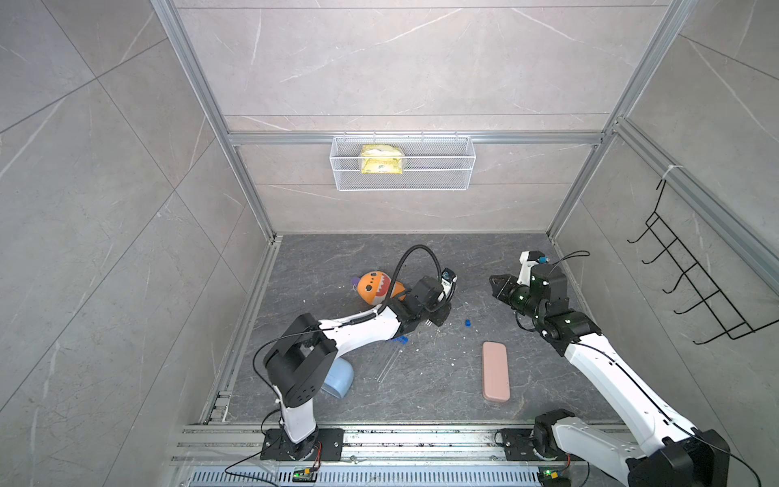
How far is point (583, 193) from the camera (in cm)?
108.5
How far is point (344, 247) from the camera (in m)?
1.194
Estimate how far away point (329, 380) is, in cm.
76.3
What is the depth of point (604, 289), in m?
0.981
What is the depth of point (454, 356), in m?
0.906
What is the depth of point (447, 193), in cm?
111.3
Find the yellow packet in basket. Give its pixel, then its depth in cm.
(387, 161), 88.2 cm
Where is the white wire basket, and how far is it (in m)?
(426, 168), 0.958 m
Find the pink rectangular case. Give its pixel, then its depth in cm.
(495, 388), 82.1 cm
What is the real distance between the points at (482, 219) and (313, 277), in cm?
71.1
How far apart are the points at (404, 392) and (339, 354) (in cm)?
41.6
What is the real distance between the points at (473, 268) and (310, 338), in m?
0.754
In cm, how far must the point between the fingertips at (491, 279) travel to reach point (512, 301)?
12.1
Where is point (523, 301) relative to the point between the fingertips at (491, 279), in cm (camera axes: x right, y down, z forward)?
2.6, 4.1, -14.3
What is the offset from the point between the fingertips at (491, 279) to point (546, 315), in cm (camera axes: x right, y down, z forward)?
4.2, 6.0, -21.1
